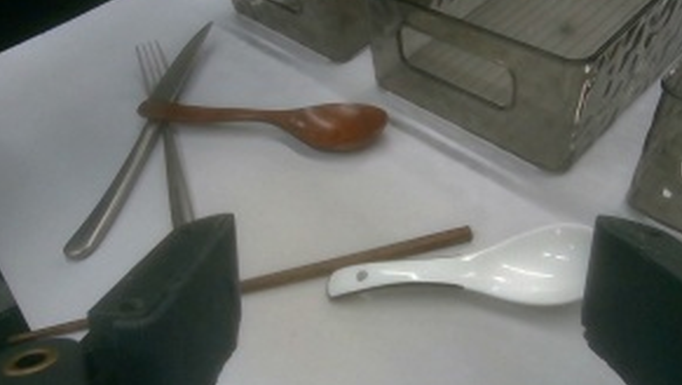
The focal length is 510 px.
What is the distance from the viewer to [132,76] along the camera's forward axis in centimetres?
42.7

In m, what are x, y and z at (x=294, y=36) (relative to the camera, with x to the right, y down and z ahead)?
(-0.037, -0.125, 0.415)

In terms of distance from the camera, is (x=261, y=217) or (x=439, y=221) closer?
(x=439, y=221)

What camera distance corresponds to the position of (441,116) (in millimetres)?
327

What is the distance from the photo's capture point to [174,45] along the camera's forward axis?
448mm

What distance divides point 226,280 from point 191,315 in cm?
1.7

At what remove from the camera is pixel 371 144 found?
1.070 ft

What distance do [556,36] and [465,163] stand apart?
0.14 m

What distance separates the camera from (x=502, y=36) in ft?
0.81

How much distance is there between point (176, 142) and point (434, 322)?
0.736 ft

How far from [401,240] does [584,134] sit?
0.375 ft

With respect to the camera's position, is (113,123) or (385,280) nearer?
(385,280)

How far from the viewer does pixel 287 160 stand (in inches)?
13.02

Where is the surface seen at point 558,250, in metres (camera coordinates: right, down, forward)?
(0.103, 0.027, 0.235)

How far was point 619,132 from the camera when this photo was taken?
0.29 metres

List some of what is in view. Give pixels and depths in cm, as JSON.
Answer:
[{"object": "white spoon", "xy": [476, 271], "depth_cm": 23.9}]

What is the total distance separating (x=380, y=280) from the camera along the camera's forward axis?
0.25 meters

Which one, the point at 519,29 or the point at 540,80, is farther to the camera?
the point at 519,29
